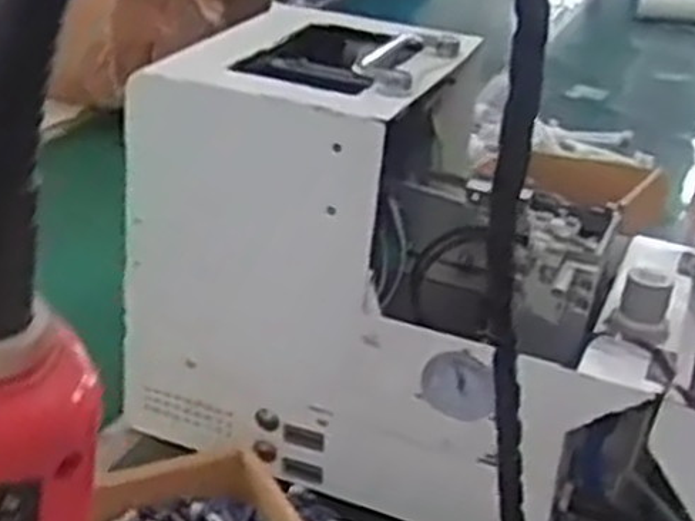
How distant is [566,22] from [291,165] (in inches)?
68.74

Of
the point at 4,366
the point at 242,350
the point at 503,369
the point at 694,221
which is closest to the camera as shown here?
the point at 4,366

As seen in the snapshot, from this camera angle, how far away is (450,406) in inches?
27.04

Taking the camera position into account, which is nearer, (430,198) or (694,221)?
(430,198)

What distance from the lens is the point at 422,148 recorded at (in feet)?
2.486

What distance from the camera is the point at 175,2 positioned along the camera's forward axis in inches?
55.08

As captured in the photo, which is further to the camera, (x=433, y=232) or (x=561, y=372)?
(x=433, y=232)

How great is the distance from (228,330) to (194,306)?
28mm

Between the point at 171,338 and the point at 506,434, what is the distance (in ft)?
0.960

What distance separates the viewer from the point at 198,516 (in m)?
0.657

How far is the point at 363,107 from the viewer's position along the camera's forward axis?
2.125 feet

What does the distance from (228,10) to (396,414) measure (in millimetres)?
949

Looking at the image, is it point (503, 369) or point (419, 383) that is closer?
point (503, 369)

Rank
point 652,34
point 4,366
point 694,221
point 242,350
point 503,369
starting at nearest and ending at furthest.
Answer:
point 4,366
point 503,369
point 242,350
point 694,221
point 652,34

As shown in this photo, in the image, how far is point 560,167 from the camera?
1187 millimetres

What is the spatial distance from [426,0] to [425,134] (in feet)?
6.659

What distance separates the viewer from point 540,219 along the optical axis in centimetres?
70.7

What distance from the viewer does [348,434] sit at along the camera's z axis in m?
0.714

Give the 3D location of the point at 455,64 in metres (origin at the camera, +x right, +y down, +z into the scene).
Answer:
(0.072, -0.132, 0.755)

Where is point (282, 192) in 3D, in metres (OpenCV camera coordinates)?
(-0.038, -0.040, 0.659)

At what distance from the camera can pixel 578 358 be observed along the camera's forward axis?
65.5 cm

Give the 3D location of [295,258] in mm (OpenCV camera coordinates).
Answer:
(-32, -1, 675)

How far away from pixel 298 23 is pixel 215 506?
0.353 m
